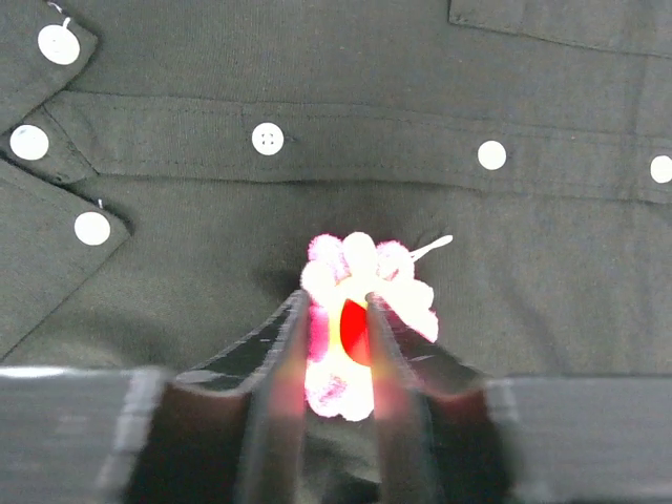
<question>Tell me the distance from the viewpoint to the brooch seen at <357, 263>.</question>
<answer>It's 5.7 inches away.</answer>
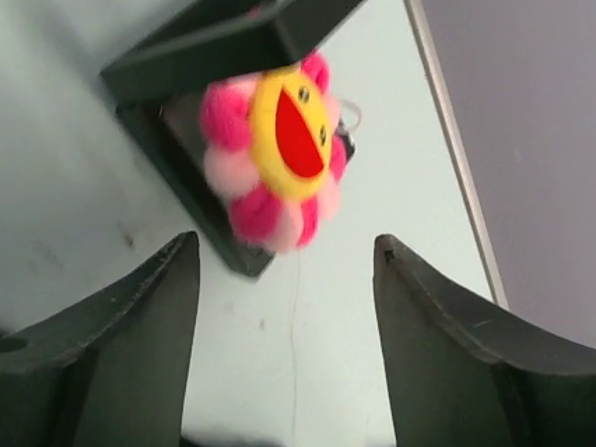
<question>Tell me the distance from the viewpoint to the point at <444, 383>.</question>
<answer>It's 3.2 inches away.</answer>
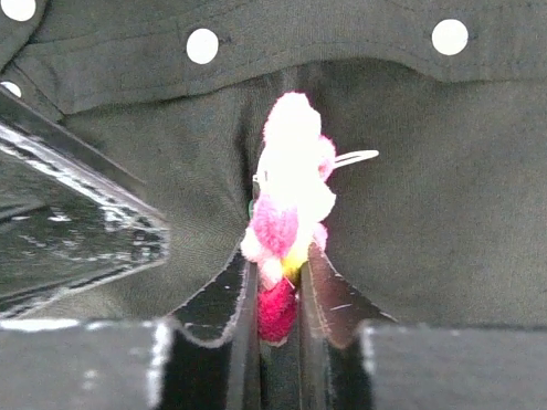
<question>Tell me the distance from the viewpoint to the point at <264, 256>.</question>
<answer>It's 4.5 inches away.</answer>
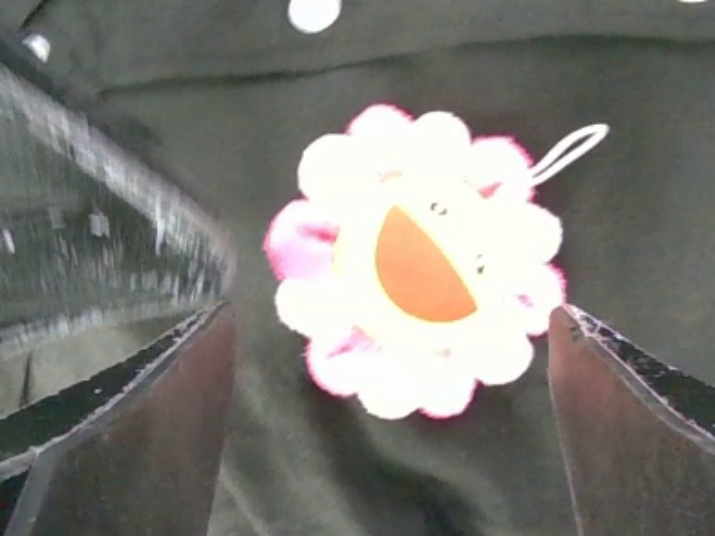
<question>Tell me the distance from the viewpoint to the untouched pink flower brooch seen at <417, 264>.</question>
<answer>It's 6.5 inches away.</answer>
